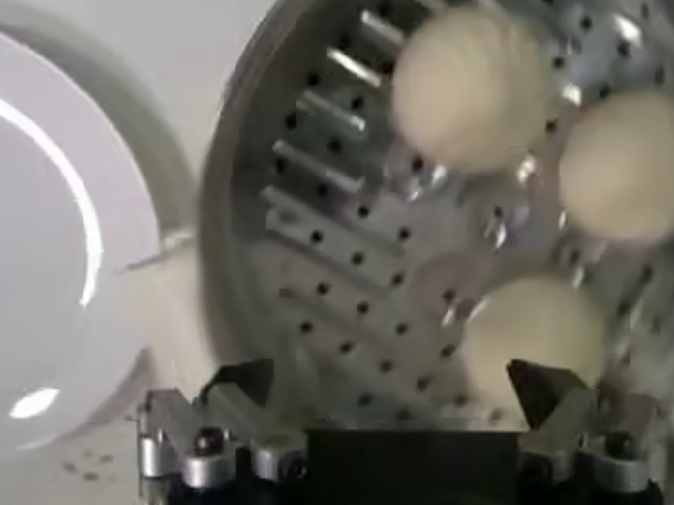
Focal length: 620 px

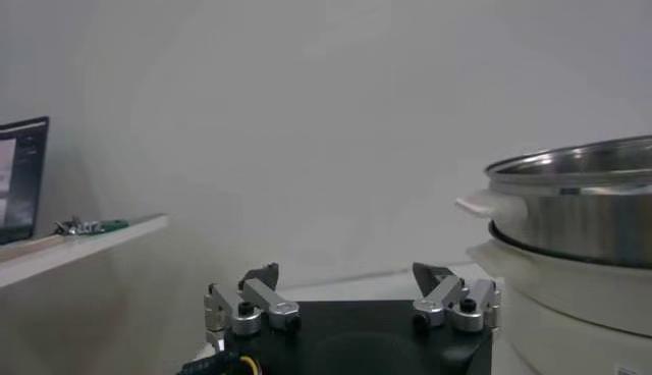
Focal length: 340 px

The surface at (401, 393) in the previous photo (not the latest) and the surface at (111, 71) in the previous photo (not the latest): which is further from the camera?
surface at (111, 71) in the previous photo (not the latest)
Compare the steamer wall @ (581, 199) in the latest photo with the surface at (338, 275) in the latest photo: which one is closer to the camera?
steamer wall @ (581, 199) in the latest photo
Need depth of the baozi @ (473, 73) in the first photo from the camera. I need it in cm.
25.5
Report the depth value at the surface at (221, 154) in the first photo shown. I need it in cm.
24.3
